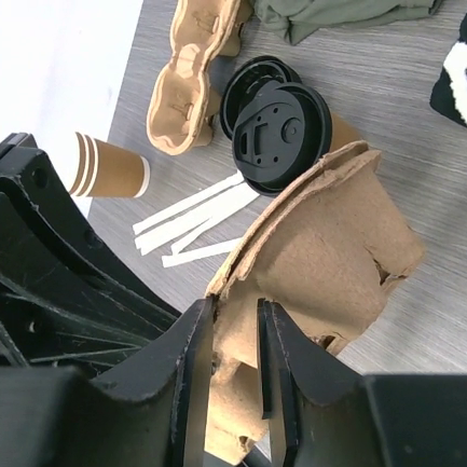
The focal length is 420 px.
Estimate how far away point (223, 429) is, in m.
0.232
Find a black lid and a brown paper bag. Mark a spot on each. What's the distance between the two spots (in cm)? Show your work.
Black lid: at (283, 132), depth ~ 31.7 cm
Brown paper bag: at (331, 247), depth ~ 15.2 cm
Difference across the image ~ 9.1 cm
Depth difference = 31.7 - 15.2 = 16.5 cm
Total distance = sqrt(difference across the image**2 + depth difference**2) = sqrt(9.1**2 + 16.5**2) = 18.8 cm
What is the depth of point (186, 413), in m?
0.078
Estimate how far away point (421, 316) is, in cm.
34.0
